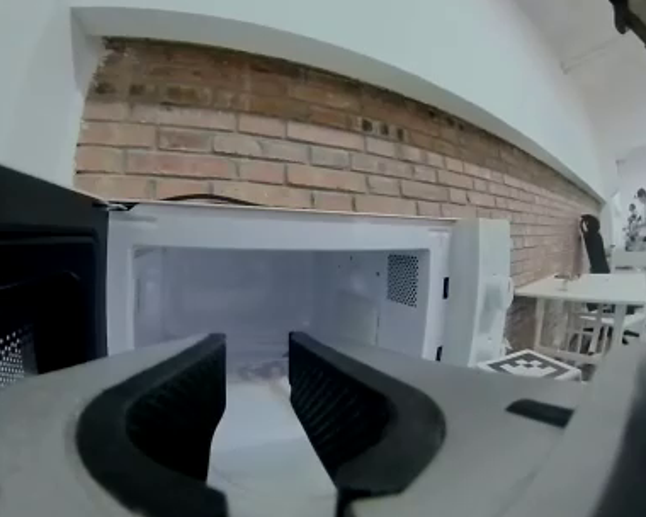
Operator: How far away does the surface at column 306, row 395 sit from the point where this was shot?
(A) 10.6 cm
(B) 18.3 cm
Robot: A
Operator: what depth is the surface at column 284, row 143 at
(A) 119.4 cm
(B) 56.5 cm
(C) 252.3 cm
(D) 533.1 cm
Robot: B
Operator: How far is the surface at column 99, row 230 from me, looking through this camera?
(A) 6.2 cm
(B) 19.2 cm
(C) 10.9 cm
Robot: C
